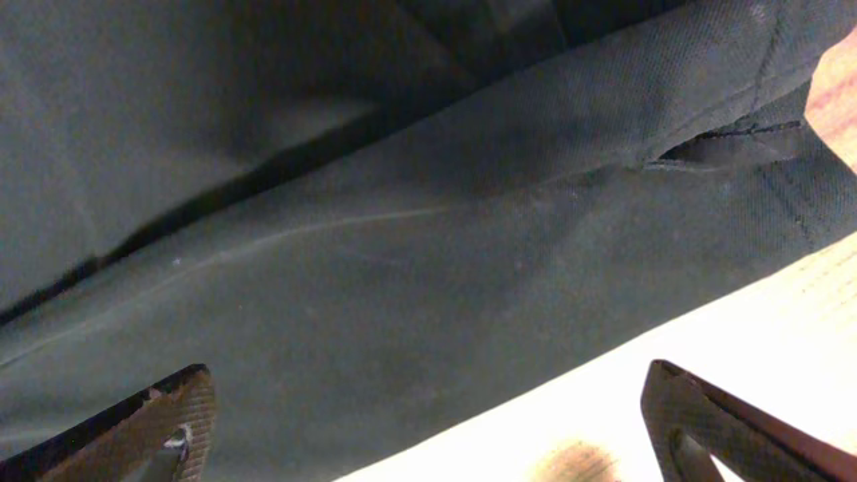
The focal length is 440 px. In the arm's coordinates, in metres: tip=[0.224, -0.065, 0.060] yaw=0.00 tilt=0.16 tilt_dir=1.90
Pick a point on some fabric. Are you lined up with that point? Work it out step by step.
Fabric: pixel (399, 288)
Spot straight below the gripper: (435, 277)
Offset right in the picture ~ -0.014 m
Offset up in the picture ~ -0.005 m
Picture right, in the arm's axes = (cos(yaw), sin(yaw)) = (cos(0.00), sin(0.00)) = (1.000, 0.000)
Picture up, in the arm's axes = (-sin(yaw), cos(yaw)) = (0.000, 1.000)
Move = offset right * picture right + offset up * picture up = -0.014 * (1.000, 0.000) + (-0.005) * (0.000, 1.000) = (-0.014, -0.005) m
Target = tip + move = (0.224, -0.065) + (-0.014, -0.005) = (0.210, -0.070) m
Distance to move = sqrt((-0.014)**2 + (-0.005)**2) = 0.015 m
Lined up (within 0.02 m)? 0.015 < 0.02, so yes
